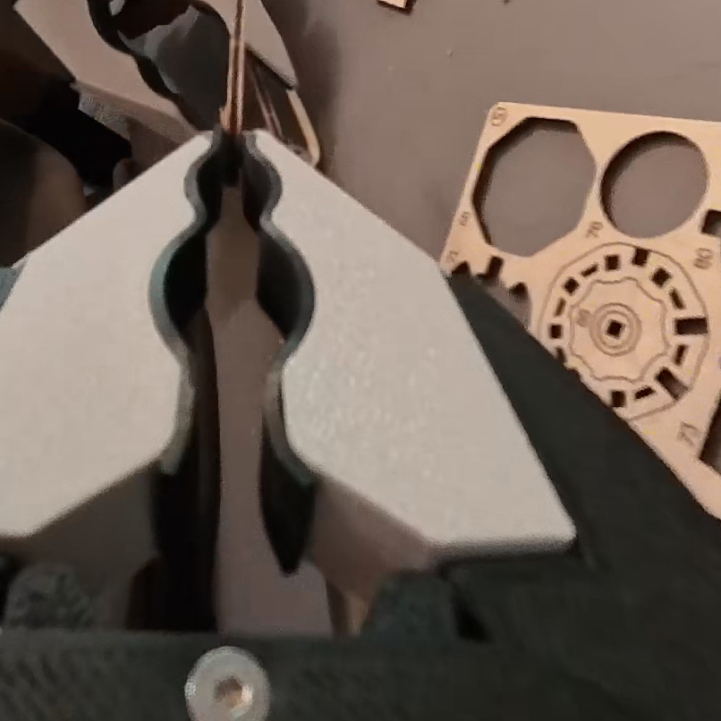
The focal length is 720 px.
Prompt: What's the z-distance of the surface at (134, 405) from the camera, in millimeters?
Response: Roughly 76 mm.

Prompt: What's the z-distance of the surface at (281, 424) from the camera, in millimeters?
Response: Roughly 78 mm.

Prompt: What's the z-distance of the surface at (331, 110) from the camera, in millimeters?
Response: Roughly 243 mm.

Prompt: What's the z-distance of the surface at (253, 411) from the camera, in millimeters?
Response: Roughly 262 mm.

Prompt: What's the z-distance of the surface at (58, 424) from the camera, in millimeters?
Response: Roughly 73 mm.

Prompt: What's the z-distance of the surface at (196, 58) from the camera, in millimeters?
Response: Roughly 330 mm.

